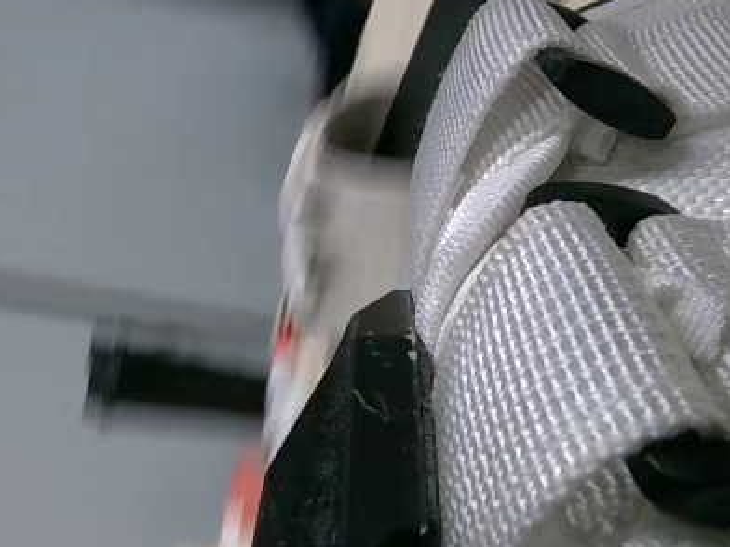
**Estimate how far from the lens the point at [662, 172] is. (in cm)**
7.2 cm.

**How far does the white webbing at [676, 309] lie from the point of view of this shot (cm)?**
6.0 cm.

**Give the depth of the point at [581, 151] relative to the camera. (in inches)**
2.9 in.

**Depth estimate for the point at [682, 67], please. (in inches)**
3.1 in.

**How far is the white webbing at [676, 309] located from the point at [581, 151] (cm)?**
2.1 cm.

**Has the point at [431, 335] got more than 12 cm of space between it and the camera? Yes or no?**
No.

